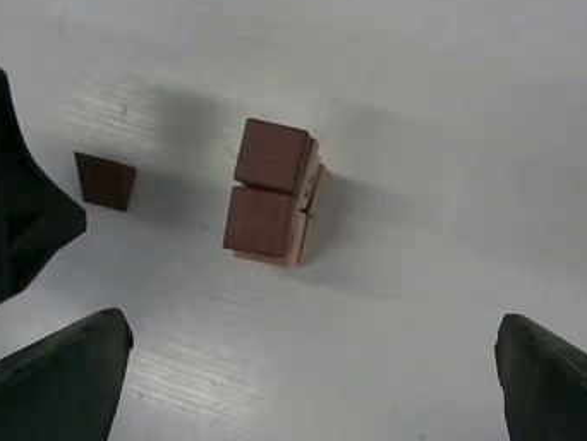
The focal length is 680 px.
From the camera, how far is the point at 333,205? Around 413mm
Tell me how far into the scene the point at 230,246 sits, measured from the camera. Around 316mm
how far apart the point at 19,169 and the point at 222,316 Around 169mm
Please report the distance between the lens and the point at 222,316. Around 421mm
